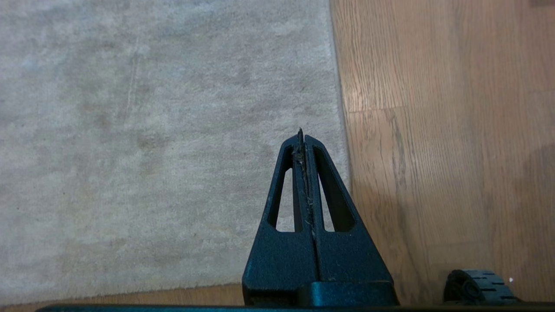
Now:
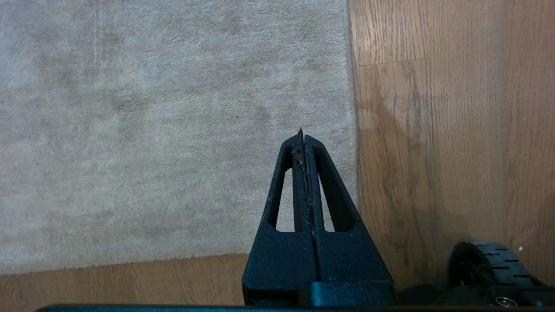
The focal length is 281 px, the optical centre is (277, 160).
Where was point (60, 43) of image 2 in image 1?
[101, 92]
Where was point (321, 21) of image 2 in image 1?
[316, 77]
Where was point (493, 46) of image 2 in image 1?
[458, 97]
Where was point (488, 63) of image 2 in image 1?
[456, 111]
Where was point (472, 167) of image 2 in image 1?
[455, 199]
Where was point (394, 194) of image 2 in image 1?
[386, 224]
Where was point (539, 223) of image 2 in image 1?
[524, 253]
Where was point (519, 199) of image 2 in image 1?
[501, 229]
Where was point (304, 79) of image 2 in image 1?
[303, 123]
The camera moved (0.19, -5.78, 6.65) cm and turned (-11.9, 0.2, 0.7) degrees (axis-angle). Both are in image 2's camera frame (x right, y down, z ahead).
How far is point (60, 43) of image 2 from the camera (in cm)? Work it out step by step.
In image 1: (101, 92)
Lens distortion: small
Without the rotation = (101, 92) rotated by (11.9, -0.2, -0.7) degrees = (85, 28)
Shift in x = 85 - 60 = 25 px
Pixels from centre = 85 - 277 = -192 px
Depth = (focal length * move right - pixels from centre * move ahead) / shift = (281 * 0.19 - (-192) * 6.65) / 25 = (53.39 - (-1276.8)) / 25 = 1330.19 / 25 = 53.2 cm
